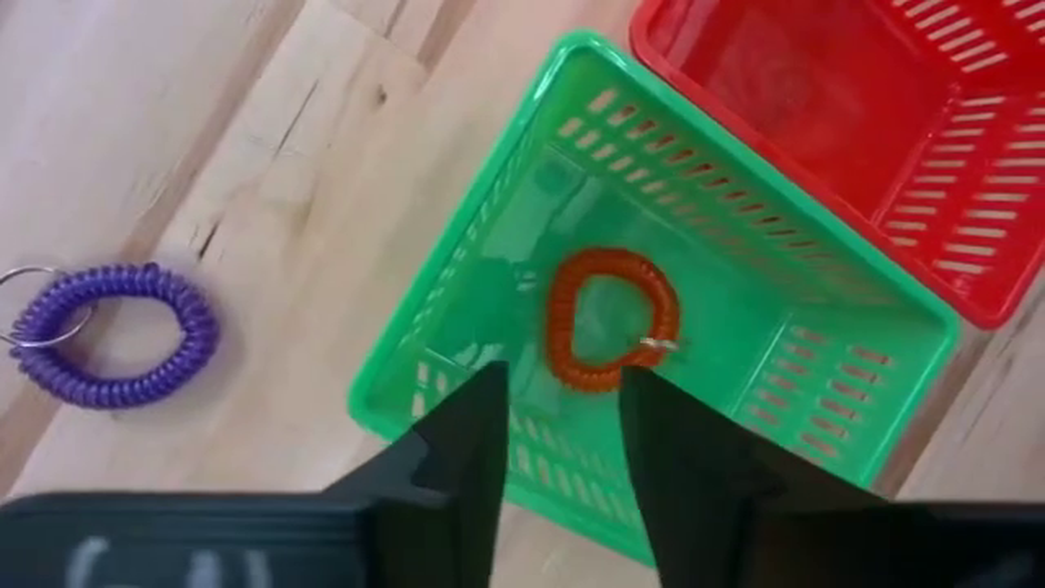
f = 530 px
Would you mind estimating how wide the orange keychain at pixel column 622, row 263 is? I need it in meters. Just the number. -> 0.049
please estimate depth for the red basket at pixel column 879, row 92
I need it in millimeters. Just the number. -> 207
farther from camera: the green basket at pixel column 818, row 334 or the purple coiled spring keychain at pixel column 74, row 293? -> green basket
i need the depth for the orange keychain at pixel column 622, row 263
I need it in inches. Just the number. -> 7.4
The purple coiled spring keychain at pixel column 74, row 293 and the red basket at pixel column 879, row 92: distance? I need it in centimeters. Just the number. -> 28.9
